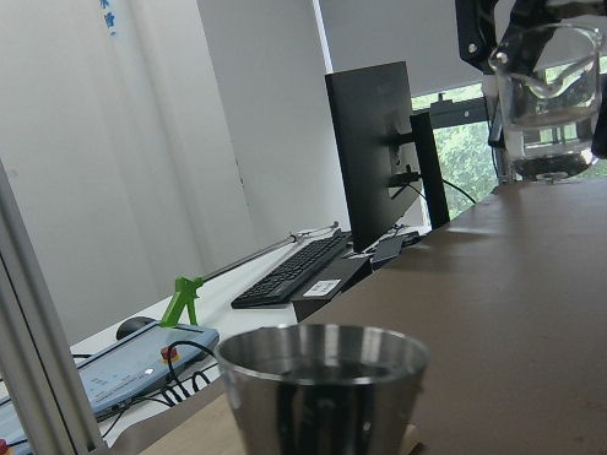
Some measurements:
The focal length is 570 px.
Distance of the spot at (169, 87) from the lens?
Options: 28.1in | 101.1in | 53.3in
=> 101.1in
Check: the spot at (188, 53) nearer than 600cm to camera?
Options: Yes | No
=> Yes
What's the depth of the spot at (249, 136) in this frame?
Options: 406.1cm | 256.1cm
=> 256.1cm
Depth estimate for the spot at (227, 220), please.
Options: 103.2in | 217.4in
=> 103.2in
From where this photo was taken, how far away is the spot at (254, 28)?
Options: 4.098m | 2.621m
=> 2.621m
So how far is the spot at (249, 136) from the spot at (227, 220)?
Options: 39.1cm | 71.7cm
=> 39.1cm
